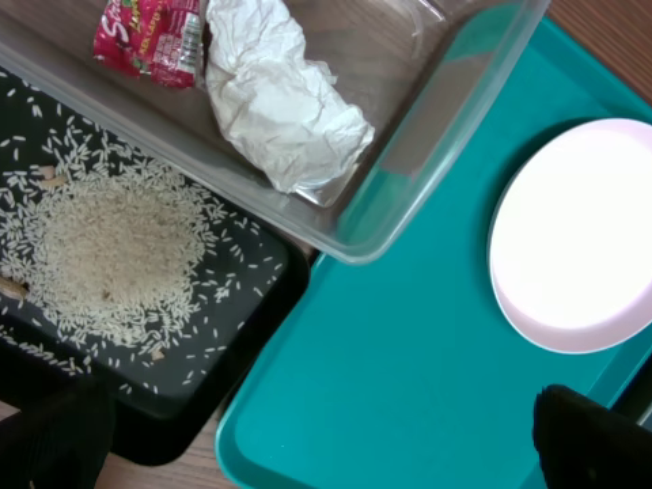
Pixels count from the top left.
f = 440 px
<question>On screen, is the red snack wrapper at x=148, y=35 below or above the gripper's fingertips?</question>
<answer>Above</answer>
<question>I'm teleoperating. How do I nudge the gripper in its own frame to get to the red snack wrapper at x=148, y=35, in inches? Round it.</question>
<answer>4 inches left, 3 inches up, 8 inches forward</answer>
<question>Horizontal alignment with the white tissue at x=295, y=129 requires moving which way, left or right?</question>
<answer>Left</answer>
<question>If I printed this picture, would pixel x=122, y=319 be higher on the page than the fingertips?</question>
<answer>Yes</answer>
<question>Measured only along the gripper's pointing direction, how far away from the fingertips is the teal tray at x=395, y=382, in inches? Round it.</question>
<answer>8 inches</answer>
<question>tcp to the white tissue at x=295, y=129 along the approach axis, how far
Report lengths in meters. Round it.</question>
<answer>0.19 meters</answer>
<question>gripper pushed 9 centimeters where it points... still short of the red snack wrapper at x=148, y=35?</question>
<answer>Yes</answer>
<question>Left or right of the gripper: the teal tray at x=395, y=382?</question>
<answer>Right</answer>
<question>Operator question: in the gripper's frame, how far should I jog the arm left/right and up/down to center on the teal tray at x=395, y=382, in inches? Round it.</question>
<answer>2 inches right, 7 inches down</answer>
